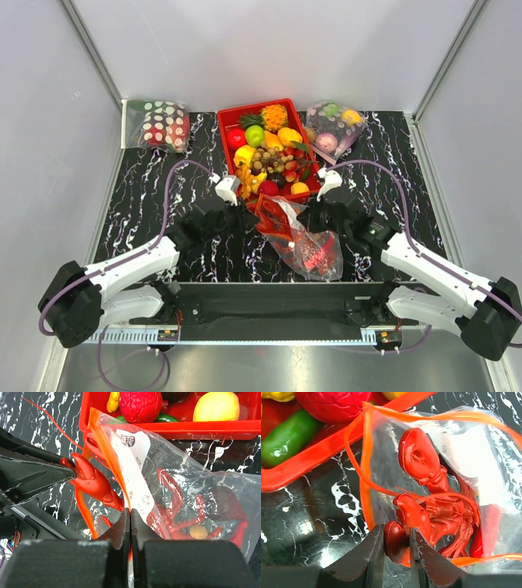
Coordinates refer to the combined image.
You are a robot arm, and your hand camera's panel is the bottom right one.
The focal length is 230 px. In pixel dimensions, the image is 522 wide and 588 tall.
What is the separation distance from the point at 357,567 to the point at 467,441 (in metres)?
0.127

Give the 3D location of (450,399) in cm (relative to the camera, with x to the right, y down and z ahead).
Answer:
(9.5, -14.6, 37.4)

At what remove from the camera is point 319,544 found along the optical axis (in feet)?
0.787

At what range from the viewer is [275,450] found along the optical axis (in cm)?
20.2

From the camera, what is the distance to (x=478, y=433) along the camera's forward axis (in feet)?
0.554

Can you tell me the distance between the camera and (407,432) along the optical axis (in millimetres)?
145

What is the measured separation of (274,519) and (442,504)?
6.47 inches

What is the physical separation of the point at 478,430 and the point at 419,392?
0.095 m

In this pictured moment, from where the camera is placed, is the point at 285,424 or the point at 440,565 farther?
the point at 285,424

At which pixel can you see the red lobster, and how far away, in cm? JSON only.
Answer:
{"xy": [435, 508], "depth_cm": 15.8}

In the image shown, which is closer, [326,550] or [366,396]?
[366,396]

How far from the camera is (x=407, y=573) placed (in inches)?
11.12

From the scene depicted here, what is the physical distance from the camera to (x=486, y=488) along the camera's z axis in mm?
173

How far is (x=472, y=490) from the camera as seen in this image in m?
0.170

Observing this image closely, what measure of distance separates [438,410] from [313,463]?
0.247m

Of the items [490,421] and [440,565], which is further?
[490,421]

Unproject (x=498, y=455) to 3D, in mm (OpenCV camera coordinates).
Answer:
(82, -26, 173)

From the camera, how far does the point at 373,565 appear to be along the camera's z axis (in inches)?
3.37
